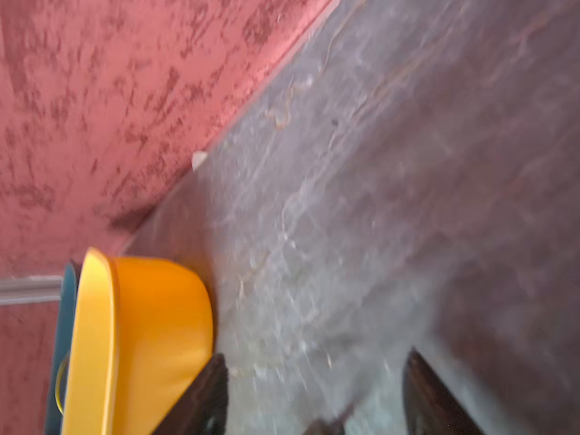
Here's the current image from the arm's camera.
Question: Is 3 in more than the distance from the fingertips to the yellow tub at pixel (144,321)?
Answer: no

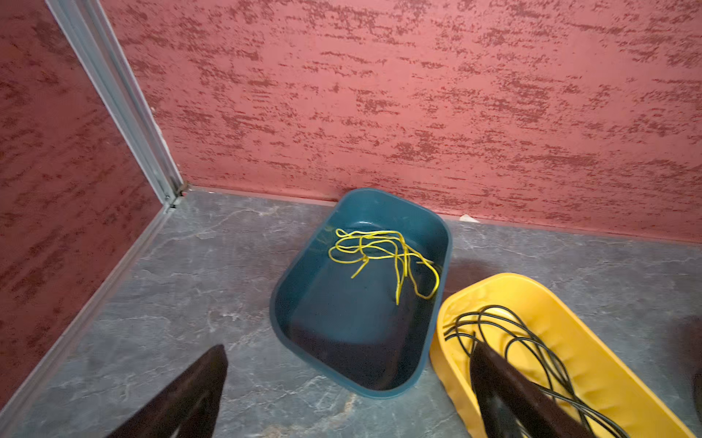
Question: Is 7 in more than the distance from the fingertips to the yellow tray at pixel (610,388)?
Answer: no

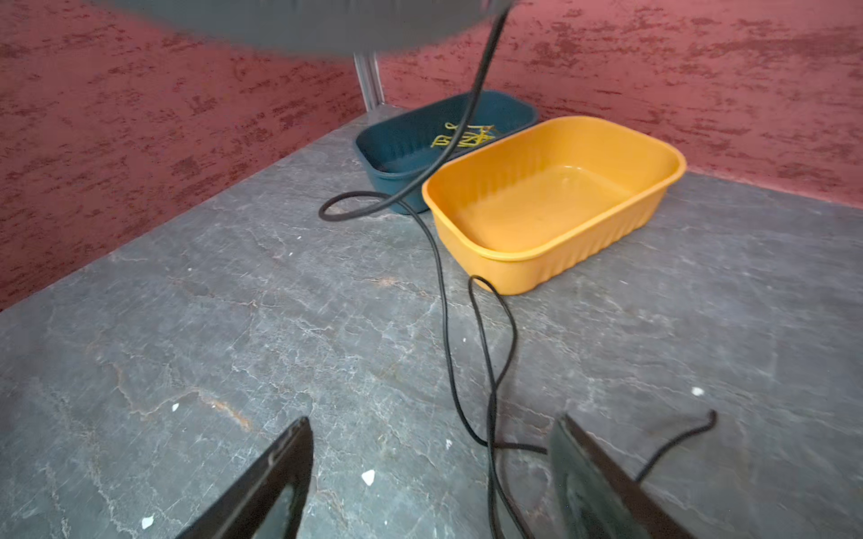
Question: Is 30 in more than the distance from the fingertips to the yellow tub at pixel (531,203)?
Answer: yes

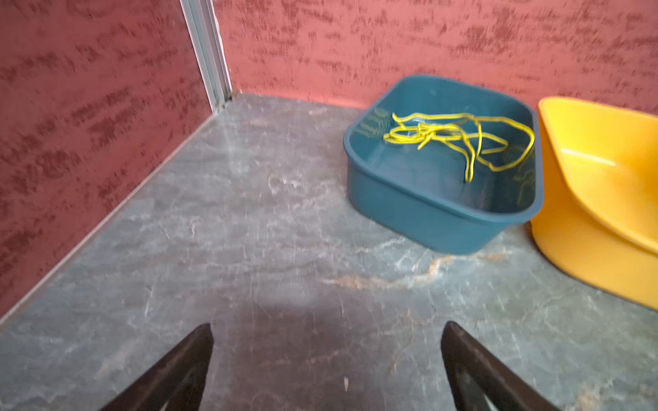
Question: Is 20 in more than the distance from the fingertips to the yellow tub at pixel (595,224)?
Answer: yes

